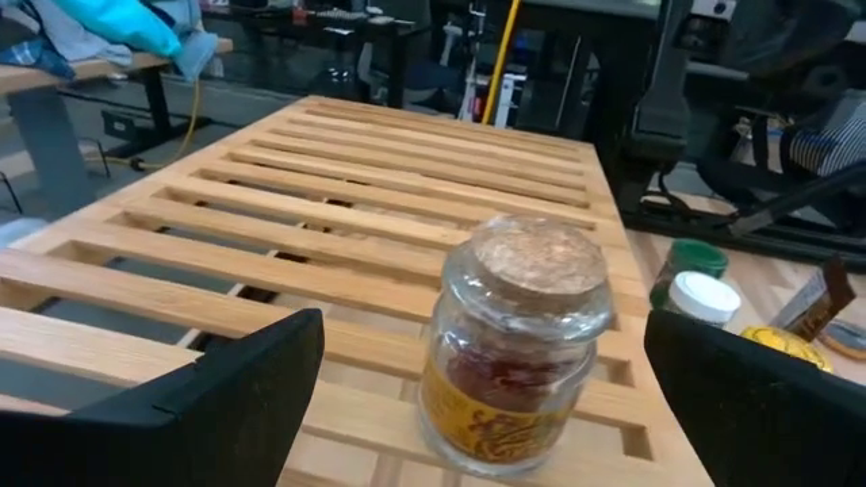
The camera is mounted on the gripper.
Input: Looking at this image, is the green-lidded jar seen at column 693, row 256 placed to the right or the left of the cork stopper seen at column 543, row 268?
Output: Right.
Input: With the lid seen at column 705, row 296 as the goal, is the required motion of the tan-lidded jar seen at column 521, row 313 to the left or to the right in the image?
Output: Right.
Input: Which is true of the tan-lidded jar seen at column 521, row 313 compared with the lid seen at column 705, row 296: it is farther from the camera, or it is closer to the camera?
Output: Closer.
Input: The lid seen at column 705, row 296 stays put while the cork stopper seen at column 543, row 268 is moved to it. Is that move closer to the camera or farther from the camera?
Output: Farther.
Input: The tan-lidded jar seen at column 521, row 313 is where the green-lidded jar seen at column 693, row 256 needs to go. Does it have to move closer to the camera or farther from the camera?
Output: Closer.
